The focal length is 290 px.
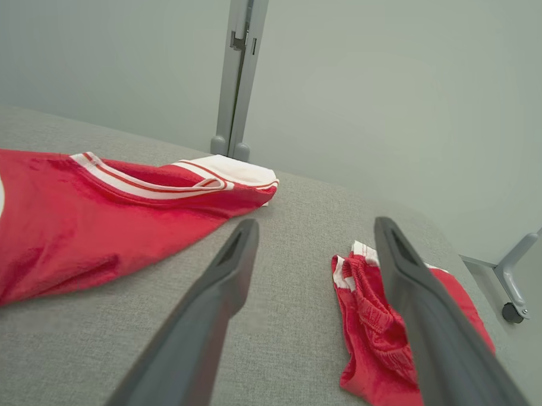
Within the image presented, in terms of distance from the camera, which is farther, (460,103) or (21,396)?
(460,103)

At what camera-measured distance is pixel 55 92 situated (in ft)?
2.680

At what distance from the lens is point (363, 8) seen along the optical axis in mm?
614

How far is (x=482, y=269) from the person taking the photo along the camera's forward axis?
1.034 meters

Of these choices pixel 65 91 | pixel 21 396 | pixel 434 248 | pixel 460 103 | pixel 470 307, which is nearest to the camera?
pixel 21 396

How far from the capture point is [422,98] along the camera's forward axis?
0.688 meters

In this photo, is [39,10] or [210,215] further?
[39,10]

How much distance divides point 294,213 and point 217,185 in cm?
11.5

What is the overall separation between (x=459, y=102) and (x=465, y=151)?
0.138 meters

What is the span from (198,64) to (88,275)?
2.019ft

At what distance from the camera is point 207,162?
1.250ft

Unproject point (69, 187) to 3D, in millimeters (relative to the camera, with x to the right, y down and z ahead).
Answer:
(-197, -15, 306)

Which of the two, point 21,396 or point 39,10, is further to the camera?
point 39,10

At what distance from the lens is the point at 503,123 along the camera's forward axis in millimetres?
683

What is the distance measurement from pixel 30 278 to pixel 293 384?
216 mm

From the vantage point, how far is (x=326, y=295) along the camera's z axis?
0.995ft

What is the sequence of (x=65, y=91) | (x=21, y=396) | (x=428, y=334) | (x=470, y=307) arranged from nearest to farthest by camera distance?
1. (x=428, y=334)
2. (x=21, y=396)
3. (x=470, y=307)
4. (x=65, y=91)

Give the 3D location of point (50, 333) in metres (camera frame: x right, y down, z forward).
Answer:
(-0.160, 0.095, 0.226)

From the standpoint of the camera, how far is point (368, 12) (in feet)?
2.019

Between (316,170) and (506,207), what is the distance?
1.947 ft

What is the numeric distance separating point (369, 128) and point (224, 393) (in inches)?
27.50

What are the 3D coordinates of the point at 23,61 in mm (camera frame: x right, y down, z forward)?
(-624, -359, 779)

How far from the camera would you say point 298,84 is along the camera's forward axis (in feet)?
2.372
